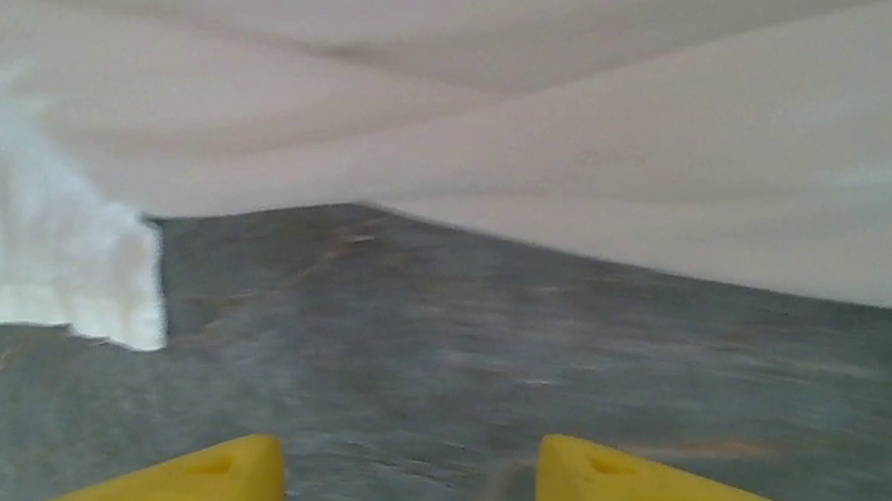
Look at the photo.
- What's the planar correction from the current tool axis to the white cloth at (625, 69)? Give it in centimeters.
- right: 5 cm and up: 5 cm
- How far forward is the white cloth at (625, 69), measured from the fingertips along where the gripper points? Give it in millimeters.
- roughly 78 mm
